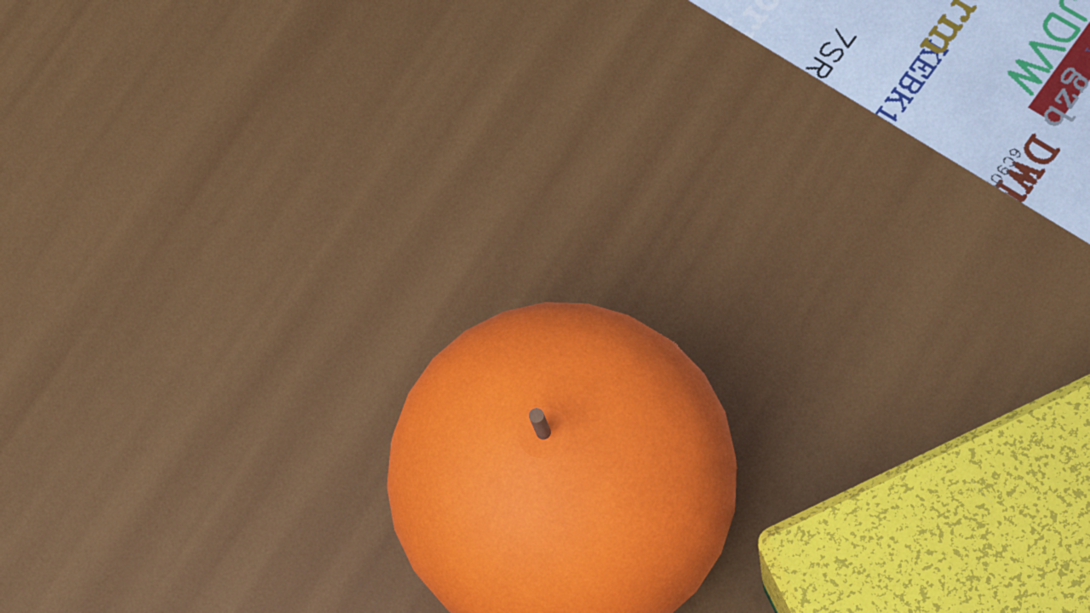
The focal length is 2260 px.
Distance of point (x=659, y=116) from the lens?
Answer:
45.5 centimetres.
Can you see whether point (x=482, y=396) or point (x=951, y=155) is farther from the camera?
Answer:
Point (x=951, y=155).
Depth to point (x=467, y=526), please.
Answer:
37.8 centimetres.
